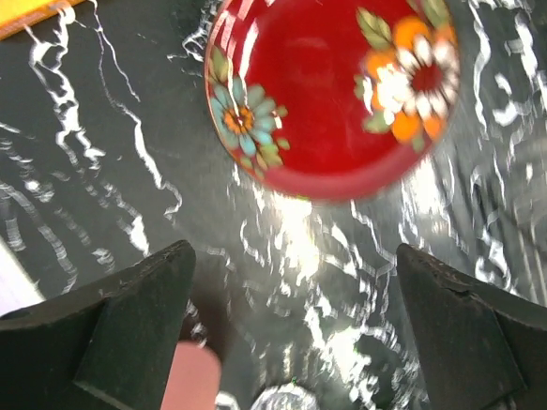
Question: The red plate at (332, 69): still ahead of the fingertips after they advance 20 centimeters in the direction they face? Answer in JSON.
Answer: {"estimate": false}

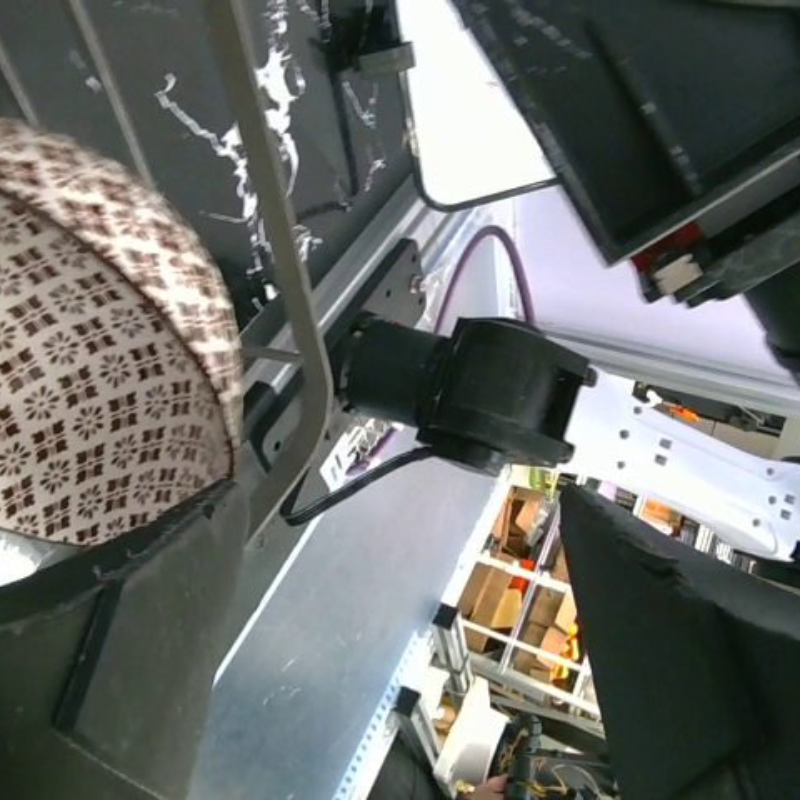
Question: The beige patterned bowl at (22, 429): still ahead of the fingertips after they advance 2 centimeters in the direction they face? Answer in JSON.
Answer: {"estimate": true}

